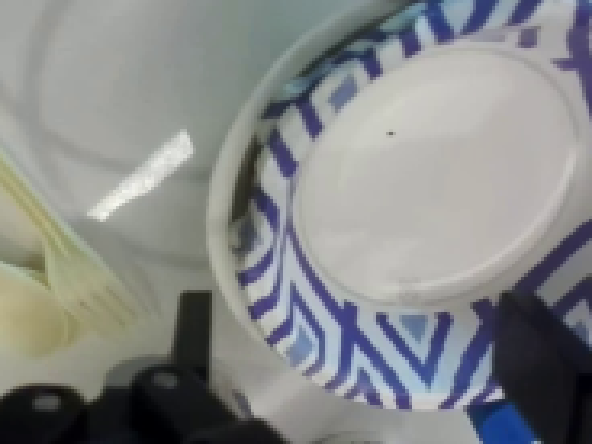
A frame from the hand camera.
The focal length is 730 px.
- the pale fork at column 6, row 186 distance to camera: 26 centimetres.
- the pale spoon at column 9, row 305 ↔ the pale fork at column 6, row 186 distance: 5 centimetres.
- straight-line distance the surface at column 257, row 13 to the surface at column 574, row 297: 15 centimetres.
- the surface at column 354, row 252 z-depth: 27 centimetres.
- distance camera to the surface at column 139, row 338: 32 centimetres.
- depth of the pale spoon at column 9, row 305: 27 centimetres.
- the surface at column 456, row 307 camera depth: 29 centimetres.
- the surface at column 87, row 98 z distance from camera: 25 centimetres.
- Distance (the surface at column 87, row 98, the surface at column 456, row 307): 16 centimetres.
